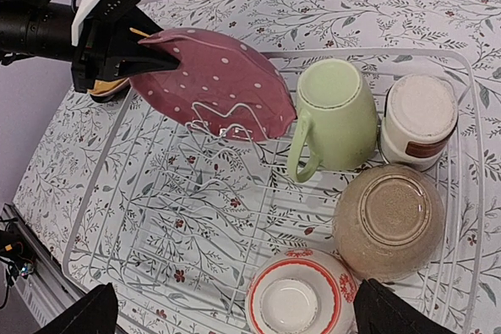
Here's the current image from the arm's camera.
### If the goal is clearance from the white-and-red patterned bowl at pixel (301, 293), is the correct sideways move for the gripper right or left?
left

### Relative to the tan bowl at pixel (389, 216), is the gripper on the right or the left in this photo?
left

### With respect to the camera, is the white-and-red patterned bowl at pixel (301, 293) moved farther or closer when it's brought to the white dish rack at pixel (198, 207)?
farther

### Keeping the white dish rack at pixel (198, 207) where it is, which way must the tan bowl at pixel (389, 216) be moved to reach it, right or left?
left

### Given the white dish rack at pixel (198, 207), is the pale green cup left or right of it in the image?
right

